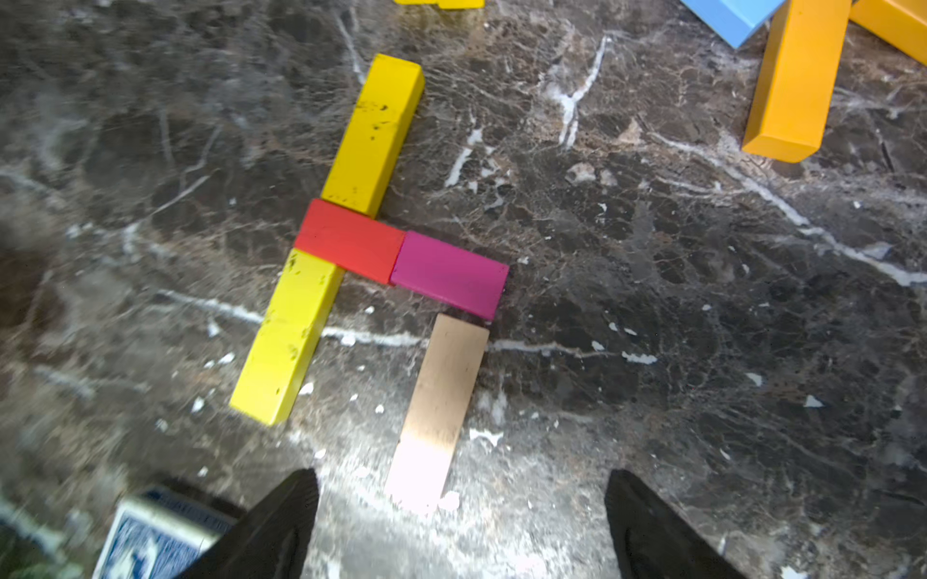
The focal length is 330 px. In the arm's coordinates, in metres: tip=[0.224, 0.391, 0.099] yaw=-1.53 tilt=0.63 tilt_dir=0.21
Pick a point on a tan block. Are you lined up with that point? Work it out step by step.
Tan block: at (443, 396)
Spot straight below the gripper: (479, 422)
Error right in the image ≈ -0.017 m
Error up in the image ≈ 0.014 m
Image right, in the arm's axes = (cos(yaw), sin(yaw)) = (cos(-1.53), sin(-1.53)) = (0.041, -0.999)
Image up, in the arm's axes = (-sin(yaw), cos(yaw)) = (0.999, 0.041)
Move = error right × image right + error up × image up = -0.017 × (0.041, -0.999) + 0.014 × (0.999, 0.041) = (0.013, 0.018) m
Goal = tip + move = (0.224, 0.391) + (0.013, 0.018) = (0.237, 0.409) m
Distance to move = √(0.013² + 0.018²) = 0.022 m
Lined up (within 0.02 m)? 0.022 ≥ 0.02, so no
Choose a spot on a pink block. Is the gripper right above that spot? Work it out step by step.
Pink block: at (448, 275)
Spot straight below the gripper: (479, 422)
Error right in the image ≈ -0.016 m
Error up in the image ≈ 0.074 m
Image right, in the arm's axes = (cos(yaw), sin(yaw)) = (cos(-1.53), sin(-1.53)) = (0.041, -0.999)
Image up, in the arm's axes = (-sin(yaw), cos(yaw)) = (0.999, 0.041)
Move = error right × image right + error up × image up = -0.016 × (0.041, -0.999) + 0.074 × (0.999, 0.041) = (0.073, 0.019) m
Goal = tip + move = (0.224, 0.391) + (0.073, 0.019) = (0.297, 0.410) m
Distance to move = √(0.073² + 0.019²) = 0.075 m
Lined up (within 0.02 m)? 0.075 ≥ 0.02, so no
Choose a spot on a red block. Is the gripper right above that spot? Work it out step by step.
Red block: at (348, 241)
Spot straight below the gripper: (479, 422)
Error right in the image ≈ -0.072 m
Error up in the image ≈ 0.093 m
Image right, in the arm's axes = (cos(yaw), sin(yaw)) = (cos(-1.53), sin(-1.53)) = (0.041, -0.999)
Image up, in the arm's axes = (-sin(yaw), cos(yaw)) = (0.999, 0.041)
Move = error right × image right + error up × image up = -0.072 × (0.041, -0.999) + 0.093 × (0.999, 0.041) = (0.090, 0.076) m
Goal = tip + move = (0.224, 0.391) + (0.090, 0.076) = (0.314, 0.467) m
Distance to move = √(0.090² + 0.076²) = 0.118 m
Lined up (within 0.02 m)? 0.118 ≥ 0.02, so no
